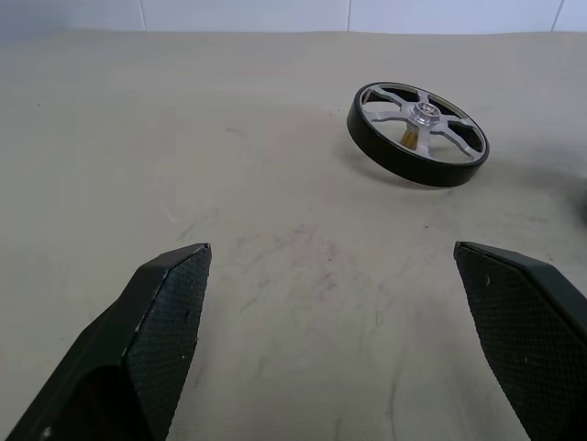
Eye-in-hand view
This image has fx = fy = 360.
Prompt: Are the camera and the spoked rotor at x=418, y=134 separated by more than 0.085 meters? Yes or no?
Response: Yes

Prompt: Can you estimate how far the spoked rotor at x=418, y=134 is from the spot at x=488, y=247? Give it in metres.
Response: 0.120 meters

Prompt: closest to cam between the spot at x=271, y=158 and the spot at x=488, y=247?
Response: The spot at x=488, y=247

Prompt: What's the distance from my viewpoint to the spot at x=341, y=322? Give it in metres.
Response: 0.121 meters

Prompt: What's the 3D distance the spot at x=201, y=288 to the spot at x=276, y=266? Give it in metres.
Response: 0.048 meters

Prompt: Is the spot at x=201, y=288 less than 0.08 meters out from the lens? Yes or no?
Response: No

